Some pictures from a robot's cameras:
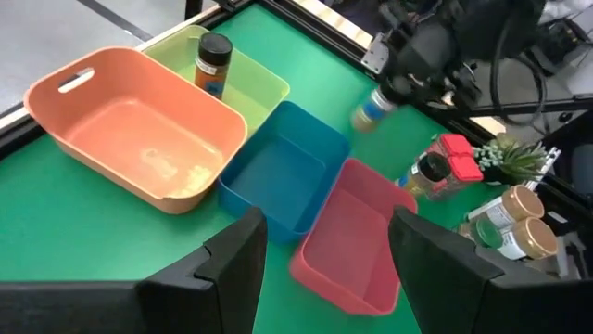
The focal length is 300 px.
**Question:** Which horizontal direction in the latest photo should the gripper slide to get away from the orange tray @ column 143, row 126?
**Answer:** Right

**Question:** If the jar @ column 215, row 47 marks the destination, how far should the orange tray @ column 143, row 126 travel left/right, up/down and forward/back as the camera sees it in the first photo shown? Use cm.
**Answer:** Right: 10.4 centimeters; up: 10.3 centimeters; back: 1.4 centimeters

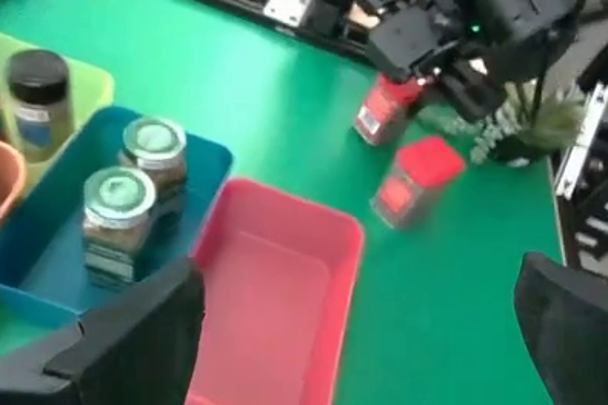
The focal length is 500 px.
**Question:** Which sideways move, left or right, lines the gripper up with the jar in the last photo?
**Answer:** Left

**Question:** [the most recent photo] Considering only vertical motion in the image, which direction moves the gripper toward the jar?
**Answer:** Up

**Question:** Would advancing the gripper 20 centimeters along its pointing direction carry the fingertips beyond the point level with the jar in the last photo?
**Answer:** No

